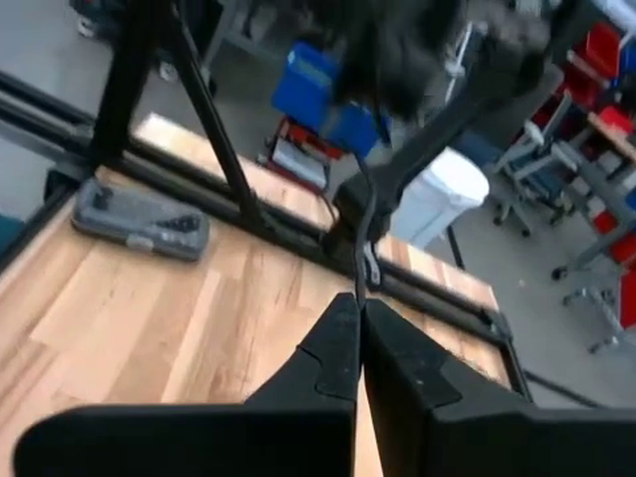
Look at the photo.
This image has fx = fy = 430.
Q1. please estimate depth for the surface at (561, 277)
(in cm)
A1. 339.2 centimeters

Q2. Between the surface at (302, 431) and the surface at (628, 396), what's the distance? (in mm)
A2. 3387 millimeters

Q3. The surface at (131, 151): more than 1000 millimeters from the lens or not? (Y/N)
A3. N

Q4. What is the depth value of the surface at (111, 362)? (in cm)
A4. 41.3 centimeters

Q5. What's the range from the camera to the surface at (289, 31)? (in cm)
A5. 289.4 centimeters

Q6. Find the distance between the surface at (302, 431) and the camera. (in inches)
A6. 1.4 inches

